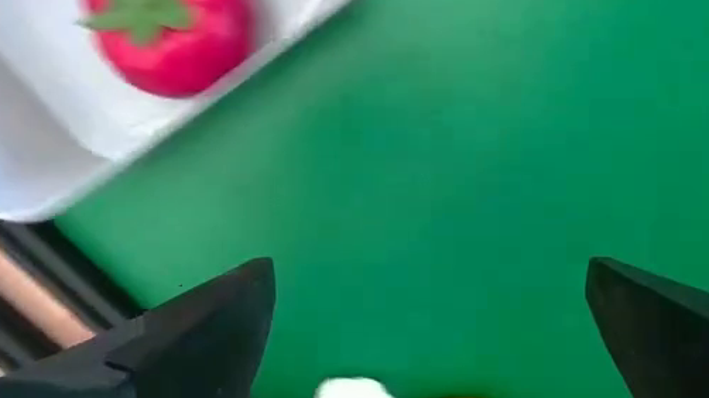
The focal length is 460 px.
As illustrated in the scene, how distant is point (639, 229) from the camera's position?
274mm

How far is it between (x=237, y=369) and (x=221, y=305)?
1.6cm

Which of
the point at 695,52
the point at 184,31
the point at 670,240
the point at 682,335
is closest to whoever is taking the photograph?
the point at 682,335

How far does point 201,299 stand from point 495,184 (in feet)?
0.70

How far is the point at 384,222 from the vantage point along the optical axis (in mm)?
269

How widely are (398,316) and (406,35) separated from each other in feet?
0.54

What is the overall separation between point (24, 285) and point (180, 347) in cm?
24.7

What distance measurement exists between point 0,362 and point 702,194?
0.42m

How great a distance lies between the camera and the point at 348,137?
25.7cm

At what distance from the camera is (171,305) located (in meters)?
0.08

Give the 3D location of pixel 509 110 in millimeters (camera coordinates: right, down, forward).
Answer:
(88, -50, 255)

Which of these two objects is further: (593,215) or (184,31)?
(593,215)

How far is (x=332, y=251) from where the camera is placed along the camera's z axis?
0.27 metres

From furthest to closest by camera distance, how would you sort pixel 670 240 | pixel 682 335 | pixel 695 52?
pixel 670 240
pixel 695 52
pixel 682 335

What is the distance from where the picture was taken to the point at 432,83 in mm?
251

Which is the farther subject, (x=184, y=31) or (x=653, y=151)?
(x=653, y=151)

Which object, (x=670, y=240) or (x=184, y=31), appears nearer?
(x=184, y=31)

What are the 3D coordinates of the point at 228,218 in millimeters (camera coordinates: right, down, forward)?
(-71, 11, 266)

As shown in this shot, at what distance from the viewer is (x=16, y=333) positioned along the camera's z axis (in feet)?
0.86

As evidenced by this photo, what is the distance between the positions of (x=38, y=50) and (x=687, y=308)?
0.937ft

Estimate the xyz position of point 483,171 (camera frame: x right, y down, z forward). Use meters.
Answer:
(0.075, -0.016, 0.262)

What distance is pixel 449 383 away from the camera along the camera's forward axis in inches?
11.66

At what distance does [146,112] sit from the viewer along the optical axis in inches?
9.81
